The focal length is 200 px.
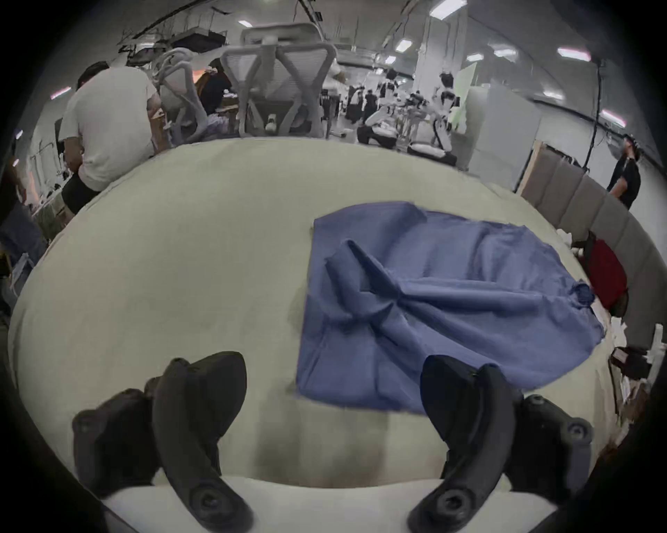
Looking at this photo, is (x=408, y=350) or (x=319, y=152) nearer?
(x=408, y=350)

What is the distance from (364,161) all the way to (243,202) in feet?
1.259

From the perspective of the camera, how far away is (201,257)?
0.611 feet

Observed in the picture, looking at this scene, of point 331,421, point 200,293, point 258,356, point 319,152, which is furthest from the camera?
point 319,152

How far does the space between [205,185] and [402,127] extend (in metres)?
3.778

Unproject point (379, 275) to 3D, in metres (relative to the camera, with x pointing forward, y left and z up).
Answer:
(0.162, -0.038, -0.007)

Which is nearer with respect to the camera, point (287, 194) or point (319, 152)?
point (287, 194)

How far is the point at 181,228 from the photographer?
8.65 inches

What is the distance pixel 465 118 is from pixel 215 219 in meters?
3.821

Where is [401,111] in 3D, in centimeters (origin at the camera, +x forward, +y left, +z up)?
(259.9, -116.5, 268.0)

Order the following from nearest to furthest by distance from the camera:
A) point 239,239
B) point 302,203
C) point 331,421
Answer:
1. point 331,421
2. point 239,239
3. point 302,203

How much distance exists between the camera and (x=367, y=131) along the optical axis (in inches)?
111.16

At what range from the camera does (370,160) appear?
527 mm

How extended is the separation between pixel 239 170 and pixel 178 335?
1.281 feet

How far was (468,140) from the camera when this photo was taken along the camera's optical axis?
7.140 ft

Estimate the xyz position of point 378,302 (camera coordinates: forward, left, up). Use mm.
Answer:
(150, -35, -28)

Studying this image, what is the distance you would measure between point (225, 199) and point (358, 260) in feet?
0.819

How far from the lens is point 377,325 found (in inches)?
5.59

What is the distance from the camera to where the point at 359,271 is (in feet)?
0.549

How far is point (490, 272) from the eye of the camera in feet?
0.660

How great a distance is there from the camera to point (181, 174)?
37.3 centimetres

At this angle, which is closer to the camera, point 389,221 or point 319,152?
point 389,221

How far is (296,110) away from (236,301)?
99.0cm
